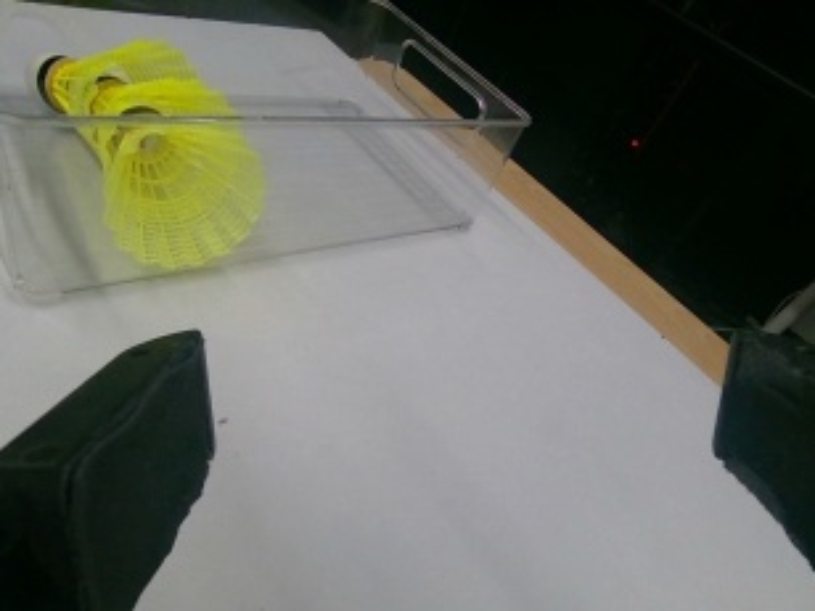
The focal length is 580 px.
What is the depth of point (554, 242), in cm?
39.5
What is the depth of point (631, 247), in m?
1.732
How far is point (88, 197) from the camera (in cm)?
19.6
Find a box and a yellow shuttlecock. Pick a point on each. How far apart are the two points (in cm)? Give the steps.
Box: at (379, 128), depth ≈ 25.1 cm
Yellow shuttlecock: at (181, 167), depth ≈ 21.0 cm
Difference in the image plane ≈ 7.6 cm
Depth difference = 25.1 − 21.0 = 4.1 cm
Distance = √(difference in the image plane² + depth difference²) = √(7.6² + 4.1²) = 8.6 cm
